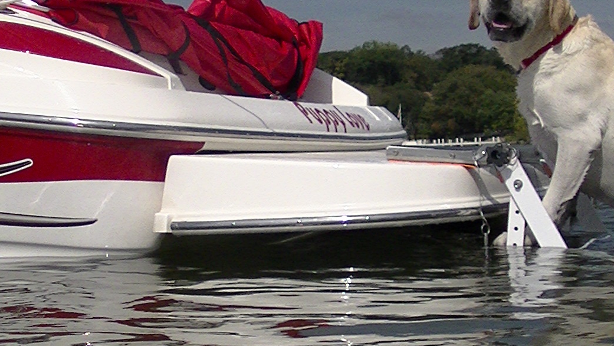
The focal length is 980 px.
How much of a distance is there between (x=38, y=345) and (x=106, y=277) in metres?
1.51

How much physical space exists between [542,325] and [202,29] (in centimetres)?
339

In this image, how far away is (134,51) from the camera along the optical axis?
5.77 m

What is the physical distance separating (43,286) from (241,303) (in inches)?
42.1

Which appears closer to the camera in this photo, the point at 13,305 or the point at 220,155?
the point at 13,305

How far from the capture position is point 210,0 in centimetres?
661

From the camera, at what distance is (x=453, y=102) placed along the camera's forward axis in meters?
47.9

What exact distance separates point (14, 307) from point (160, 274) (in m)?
1.06

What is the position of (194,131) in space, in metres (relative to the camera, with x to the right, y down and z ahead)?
(-0.62, -0.23, 5.47)

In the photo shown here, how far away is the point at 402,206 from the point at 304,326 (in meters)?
1.74

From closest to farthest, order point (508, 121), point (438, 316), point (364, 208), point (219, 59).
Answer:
point (438, 316) < point (364, 208) < point (219, 59) < point (508, 121)

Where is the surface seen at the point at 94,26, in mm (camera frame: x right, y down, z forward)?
(-1221, -843, 5676)

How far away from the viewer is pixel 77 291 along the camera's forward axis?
14.7 feet

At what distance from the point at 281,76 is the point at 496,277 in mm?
2827

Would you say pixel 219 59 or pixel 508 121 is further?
pixel 508 121

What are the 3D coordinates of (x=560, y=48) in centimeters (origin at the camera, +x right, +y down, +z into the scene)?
(146, -72, 563)

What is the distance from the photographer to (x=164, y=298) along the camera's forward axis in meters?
4.31

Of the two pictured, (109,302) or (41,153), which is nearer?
(109,302)

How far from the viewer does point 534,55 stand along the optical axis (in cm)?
572

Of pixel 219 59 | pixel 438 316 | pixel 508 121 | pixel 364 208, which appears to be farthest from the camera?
pixel 508 121

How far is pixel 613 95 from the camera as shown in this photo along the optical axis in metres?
5.61

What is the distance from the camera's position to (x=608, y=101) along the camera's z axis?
5.61 meters

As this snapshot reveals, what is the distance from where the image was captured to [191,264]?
546cm
